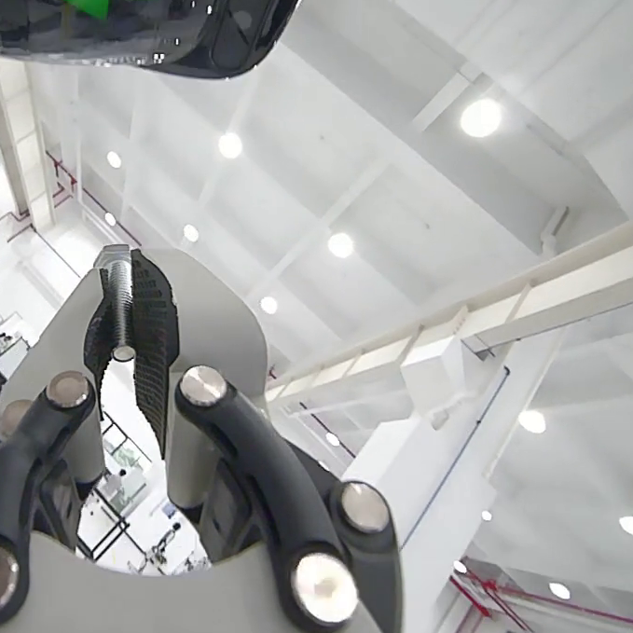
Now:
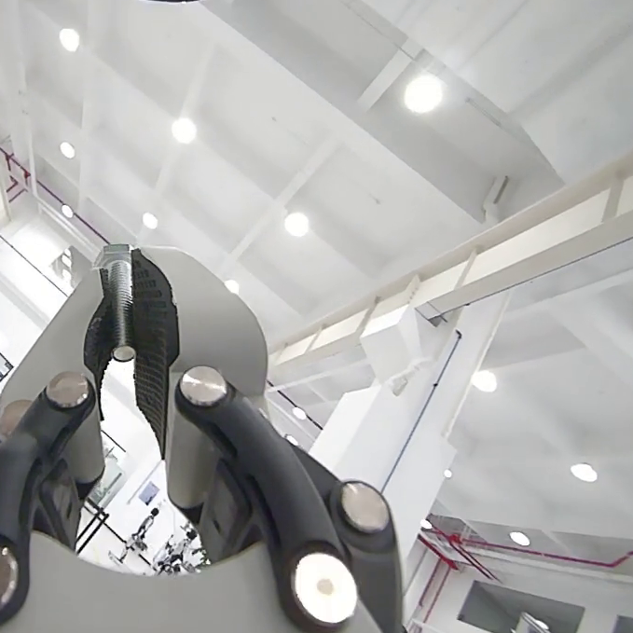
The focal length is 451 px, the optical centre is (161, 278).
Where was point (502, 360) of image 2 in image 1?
[552, 400]
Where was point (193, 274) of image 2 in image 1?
moved
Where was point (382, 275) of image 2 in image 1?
[427, 302]
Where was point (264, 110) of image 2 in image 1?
[313, 128]
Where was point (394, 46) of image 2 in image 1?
[452, 68]
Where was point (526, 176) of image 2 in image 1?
[587, 209]
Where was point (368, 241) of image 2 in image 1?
[414, 267]
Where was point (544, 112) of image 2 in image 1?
[608, 143]
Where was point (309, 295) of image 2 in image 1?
[349, 318]
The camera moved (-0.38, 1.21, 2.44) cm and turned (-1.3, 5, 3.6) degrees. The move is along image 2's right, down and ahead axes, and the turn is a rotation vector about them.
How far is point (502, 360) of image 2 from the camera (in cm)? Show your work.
In image 1: (552, 400)
Lens distortion: too large to triangulate
Depth ≈ 378.2 cm
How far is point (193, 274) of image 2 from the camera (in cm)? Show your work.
In image 1: it moved, so can't triangulate
Depth ≈ 11.4 cm
